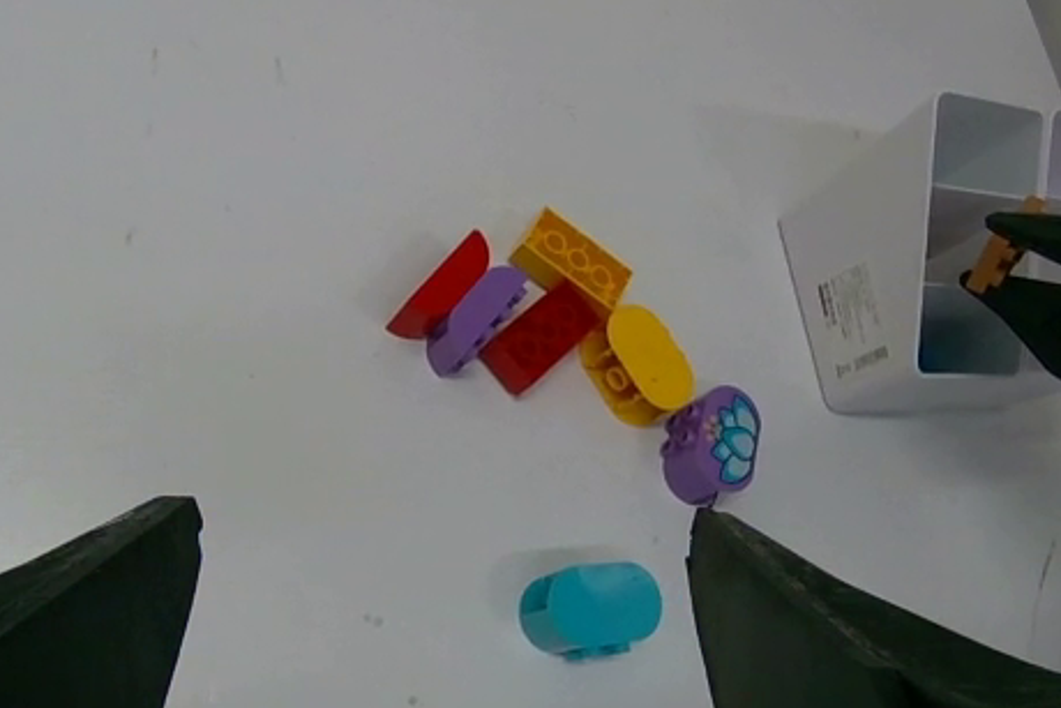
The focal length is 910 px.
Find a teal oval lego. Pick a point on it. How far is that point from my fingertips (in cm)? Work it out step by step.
Where the fingertips would meet: pixel (438, 524), depth ~ 14.9 cm
Teal oval lego: pixel (584, 612), depth ~ 42.2 cm
Forward = object depth - fingertip depth = 42.2 - 14.9 = 27.3 cm
Right of the fingertips ~ 5.7 cm
Down from the fingertips ~ 7.1 cm
Distance = sqrt(forward**2 + right**2 + down**2) = sqrt(27.3**2 + 5.7**2 + 7.1**2) = 28.8 cm
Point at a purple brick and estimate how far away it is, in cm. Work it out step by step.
Position in the image: (457, 340)
Edges: (433, 368), (518, 271)
Apparent size = sqrt((518 - 433)**2 + (368 - 271)**2) = 129 px
Real size ~ 6.7 cm
Depth = focal length * real size / apparent size = 910 * 6.7 / 129 = 47.3 cm
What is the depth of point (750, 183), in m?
0.607
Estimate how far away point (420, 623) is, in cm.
42.2
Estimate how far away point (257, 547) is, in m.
0.403
